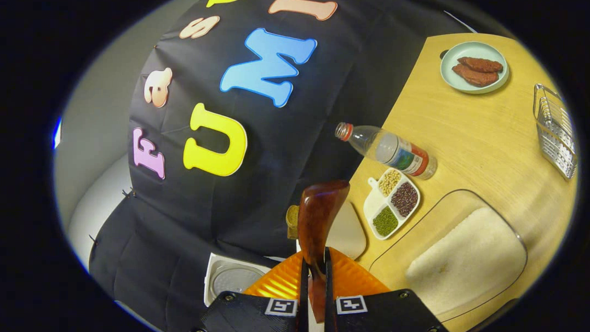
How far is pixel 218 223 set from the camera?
96.3 centimetres

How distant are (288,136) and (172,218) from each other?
3.484 feet

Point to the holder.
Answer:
(292, 222)

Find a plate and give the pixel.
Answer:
(452, 78)

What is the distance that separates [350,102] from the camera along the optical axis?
669 mm

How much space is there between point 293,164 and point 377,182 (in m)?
0.428

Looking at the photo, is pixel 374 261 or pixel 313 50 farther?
pixel 313 50

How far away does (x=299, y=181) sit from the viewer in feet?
2.756

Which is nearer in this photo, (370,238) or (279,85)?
(370,238)

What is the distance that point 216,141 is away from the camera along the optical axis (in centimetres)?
77.9

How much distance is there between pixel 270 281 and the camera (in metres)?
0.084

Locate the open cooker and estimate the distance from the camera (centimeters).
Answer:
(231, 279), 40.3 centimeters

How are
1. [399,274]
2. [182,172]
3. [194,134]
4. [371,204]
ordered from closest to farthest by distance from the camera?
[399,274], [371,204], [194,134], [182,172]

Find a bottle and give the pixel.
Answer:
[390,150]

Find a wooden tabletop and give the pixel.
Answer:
(472, 139)

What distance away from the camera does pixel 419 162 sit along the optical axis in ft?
0.915

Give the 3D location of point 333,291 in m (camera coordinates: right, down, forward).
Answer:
(0.019, 0.078, 0.071)

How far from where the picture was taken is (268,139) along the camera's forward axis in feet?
2.516

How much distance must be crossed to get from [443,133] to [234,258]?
1.246m

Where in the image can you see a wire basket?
(555, 131)

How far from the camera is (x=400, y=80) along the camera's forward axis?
1.885 ft

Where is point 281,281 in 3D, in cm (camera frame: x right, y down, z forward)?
(-1.0, 7.9, 8.5)

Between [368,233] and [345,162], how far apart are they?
42.9cm
